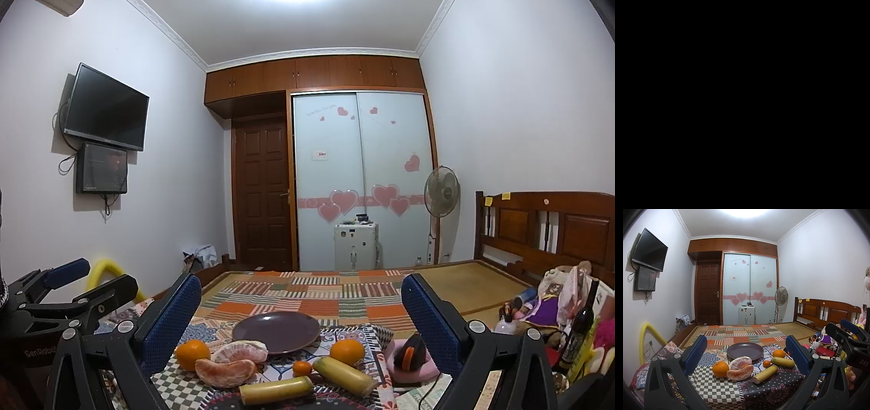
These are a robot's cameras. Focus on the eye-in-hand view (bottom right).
**Question:** The purple plate at pixel (x=745, y=350) — depth, in feet?
**Answer:** 1.6

**Question:** What distance is the large orange at pixel (x=720, y=369) from the camera at, in feet?
**Answer:** 0.9

**Question:** Where along the depth axis is the cloth-covered bench at pixel (x=718, y=387), counting from the camera, in feet?
**Answer:** 0.8

**Question:** What's the camera-distance offset of the surface at (x=697, y=267) beyond the small tangerine at pixel (x=766, y=363), in feet?
**Answer:** 7.2

